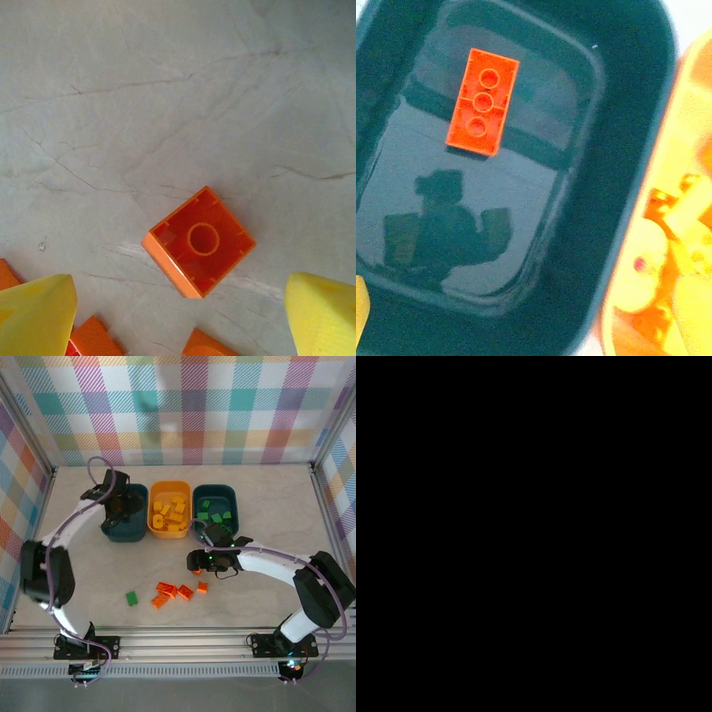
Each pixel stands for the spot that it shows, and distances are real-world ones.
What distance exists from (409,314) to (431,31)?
7.22 inches

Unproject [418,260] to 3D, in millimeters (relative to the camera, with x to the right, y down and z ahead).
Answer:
(-77, 55, 200)

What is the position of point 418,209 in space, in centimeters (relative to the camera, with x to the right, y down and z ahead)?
(-7.7, 2.1, 20.2)

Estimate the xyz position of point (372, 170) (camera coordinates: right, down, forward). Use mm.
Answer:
(-105, -5, 192)

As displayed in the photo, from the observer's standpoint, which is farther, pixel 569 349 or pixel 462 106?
pixel 462 106

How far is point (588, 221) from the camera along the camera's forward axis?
0.199 meters

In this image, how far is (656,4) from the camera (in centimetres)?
18.5

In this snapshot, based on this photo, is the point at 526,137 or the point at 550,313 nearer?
the point at 550,313

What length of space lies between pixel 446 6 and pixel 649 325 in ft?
0.886

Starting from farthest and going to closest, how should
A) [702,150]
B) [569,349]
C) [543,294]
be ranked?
[702,150]
[543,294]
[569,349]

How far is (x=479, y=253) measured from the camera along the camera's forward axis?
0.694ft

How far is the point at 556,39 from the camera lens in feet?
0.765

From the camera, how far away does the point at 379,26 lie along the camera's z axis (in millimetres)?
148

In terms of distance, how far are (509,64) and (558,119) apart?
0.182 ft

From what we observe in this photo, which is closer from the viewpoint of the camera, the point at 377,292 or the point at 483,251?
the point at 377,292

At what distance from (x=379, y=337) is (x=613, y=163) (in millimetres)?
164

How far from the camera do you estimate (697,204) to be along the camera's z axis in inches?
8.90

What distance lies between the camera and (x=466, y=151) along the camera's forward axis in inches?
8.32

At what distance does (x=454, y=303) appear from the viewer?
20.5 centimetres

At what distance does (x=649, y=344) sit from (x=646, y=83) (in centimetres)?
18.7

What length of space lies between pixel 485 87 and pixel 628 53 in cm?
10.5

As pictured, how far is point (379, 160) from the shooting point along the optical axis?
0.635ft

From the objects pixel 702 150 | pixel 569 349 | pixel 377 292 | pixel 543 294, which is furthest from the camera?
pixel 702 150
